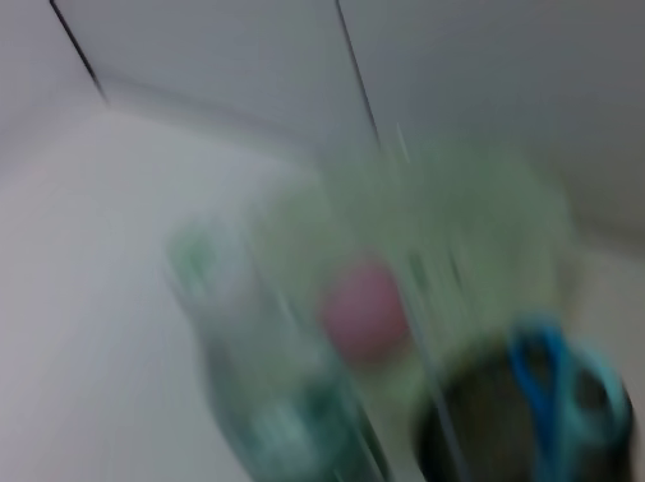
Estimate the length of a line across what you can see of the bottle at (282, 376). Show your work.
True size ≈ 5.4 cm
Edge pixels: (215, 417), (330, 348)
Apparent size = √((330 − 215)² + (417 − 348)²) = 134 px
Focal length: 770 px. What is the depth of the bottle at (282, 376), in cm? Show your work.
Distance from the camera = focal length × true size / apparent size = 770 × 5.4 / 134 = 31.0 cm
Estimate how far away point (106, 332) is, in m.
0.549
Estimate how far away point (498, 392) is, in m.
0.303
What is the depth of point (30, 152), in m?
0.742
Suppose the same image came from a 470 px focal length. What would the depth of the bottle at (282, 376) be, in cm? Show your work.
Distance from the camera = focal length × true size / apparent size = 470 × 5.4 / 134 = 18.9 cm
